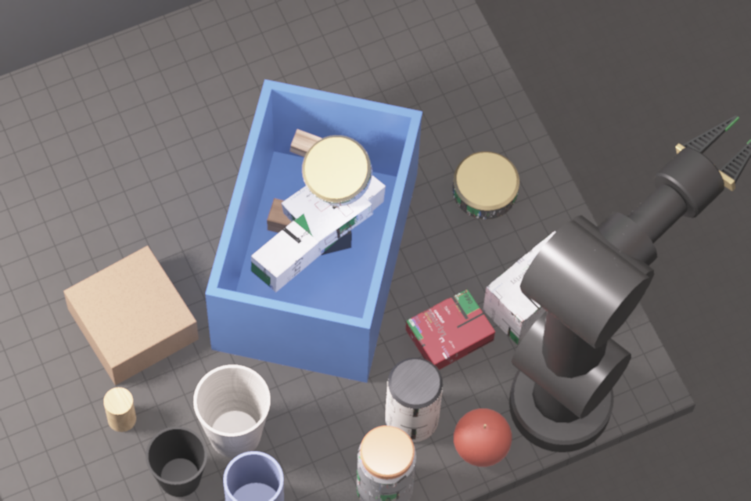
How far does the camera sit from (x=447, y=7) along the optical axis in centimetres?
316.4

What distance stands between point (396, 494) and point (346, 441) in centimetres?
13.4

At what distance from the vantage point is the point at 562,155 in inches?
149.66

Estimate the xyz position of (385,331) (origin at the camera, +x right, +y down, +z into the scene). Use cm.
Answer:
(1.2, 10.2, 295.9)

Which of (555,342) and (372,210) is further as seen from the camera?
(372,210)

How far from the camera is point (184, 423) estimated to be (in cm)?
290.1

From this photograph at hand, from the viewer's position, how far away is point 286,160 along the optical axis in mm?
3056

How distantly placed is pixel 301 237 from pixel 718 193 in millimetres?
530

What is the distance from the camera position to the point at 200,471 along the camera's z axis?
2.792 metres

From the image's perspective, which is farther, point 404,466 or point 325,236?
point 325,236

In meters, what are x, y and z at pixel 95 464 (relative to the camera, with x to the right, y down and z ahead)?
(-0.344, 0.262, 2.875)

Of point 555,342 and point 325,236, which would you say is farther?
point 325,236

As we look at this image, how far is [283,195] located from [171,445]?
0.383 meters

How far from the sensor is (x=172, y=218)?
302.1cm

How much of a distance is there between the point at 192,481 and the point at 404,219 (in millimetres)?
454

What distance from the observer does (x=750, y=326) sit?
12.069 ft

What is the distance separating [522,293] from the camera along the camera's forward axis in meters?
2.906
